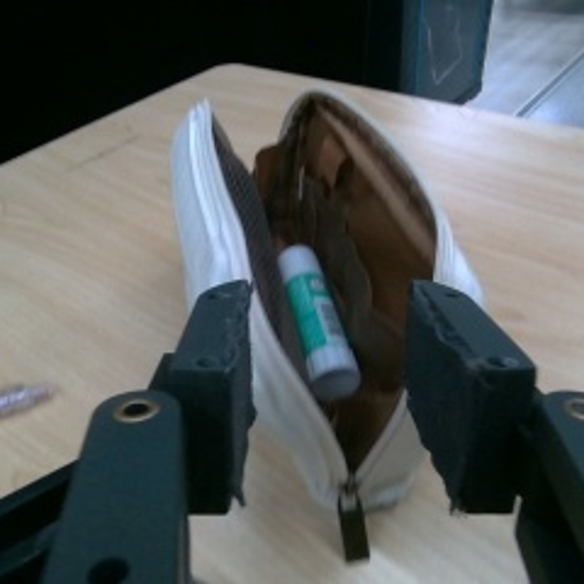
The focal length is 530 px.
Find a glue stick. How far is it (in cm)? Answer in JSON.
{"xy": [332, 366], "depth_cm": 21.3}
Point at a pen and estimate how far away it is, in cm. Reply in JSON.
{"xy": [15, 397], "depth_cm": 27.0}
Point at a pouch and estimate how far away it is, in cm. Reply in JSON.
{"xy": [332, 195], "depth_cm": 27.3}
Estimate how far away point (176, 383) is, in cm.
7.3
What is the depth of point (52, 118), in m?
1.057
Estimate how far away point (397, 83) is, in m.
1.440
